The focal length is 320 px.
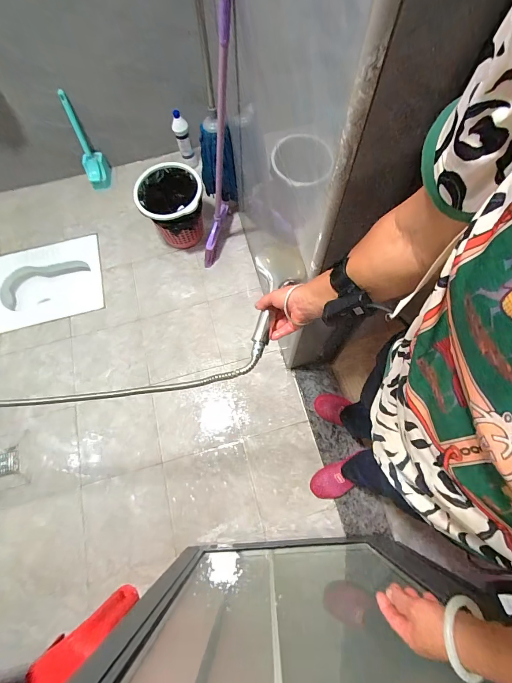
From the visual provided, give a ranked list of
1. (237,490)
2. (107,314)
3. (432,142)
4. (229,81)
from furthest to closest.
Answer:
(107,314) > (237,490) > (229,81) > (432,142)

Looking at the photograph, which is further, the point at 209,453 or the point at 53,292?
the point at 53,292

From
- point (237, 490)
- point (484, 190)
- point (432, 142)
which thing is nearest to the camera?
point (484, 190)

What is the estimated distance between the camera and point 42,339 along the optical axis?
1391 millimetres

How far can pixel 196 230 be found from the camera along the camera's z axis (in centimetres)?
139.3

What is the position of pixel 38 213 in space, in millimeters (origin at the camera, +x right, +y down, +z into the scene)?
(-1028, -604, 1534)

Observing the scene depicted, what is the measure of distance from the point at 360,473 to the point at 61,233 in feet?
5.558

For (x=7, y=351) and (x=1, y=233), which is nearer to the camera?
(x=7, y=351)

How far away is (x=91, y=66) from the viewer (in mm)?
1195

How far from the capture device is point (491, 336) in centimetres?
18.8

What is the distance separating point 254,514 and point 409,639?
0.774 m

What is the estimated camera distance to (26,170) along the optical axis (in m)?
1.551

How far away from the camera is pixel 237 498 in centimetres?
113.5

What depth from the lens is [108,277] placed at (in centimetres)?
152.0

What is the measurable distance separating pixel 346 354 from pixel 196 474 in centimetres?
71.9

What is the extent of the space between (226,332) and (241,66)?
0.876m

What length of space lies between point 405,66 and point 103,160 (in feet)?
5.502

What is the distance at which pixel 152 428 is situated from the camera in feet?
4.218

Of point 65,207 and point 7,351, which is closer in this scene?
point 7,351

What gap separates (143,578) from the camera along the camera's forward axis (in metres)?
1.094

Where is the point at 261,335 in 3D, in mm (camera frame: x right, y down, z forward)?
(11, -11, 596)

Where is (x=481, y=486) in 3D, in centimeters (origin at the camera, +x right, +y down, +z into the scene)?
(18.4, 11.8, 26.4)

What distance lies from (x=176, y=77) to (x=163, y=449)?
4.653 feet
